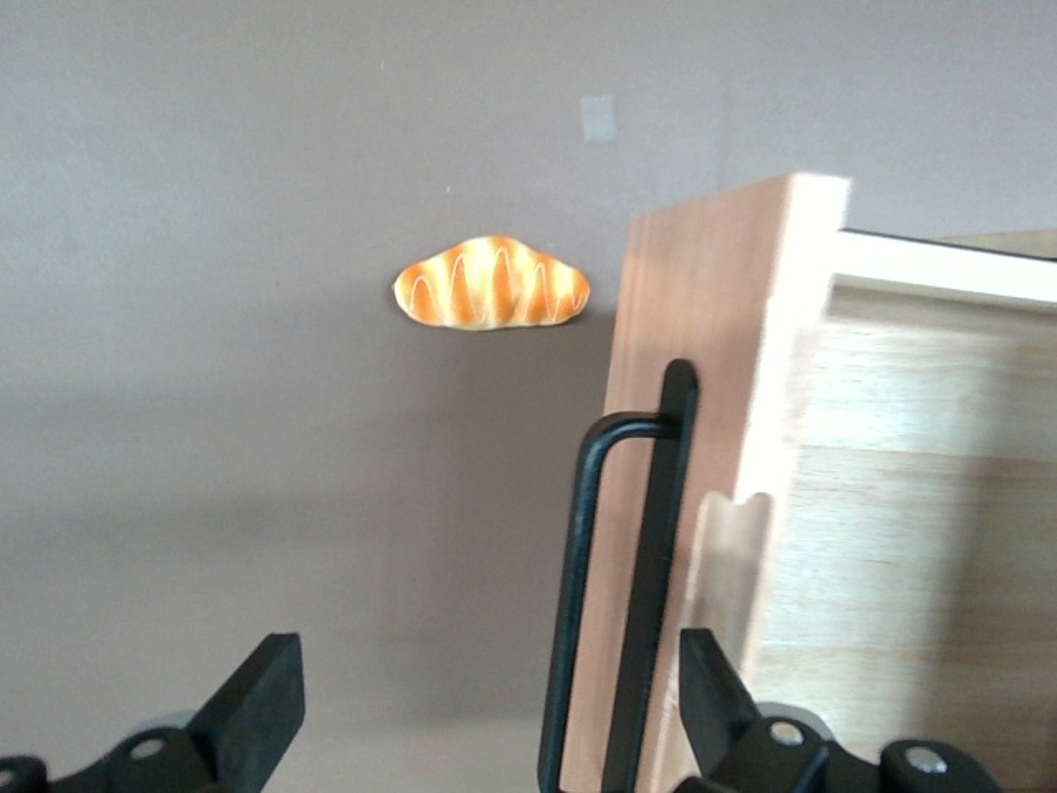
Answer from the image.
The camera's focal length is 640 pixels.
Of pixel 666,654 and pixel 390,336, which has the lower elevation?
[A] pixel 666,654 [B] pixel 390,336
B
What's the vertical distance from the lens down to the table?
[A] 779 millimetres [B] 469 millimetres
B
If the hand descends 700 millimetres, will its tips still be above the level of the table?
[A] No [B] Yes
A
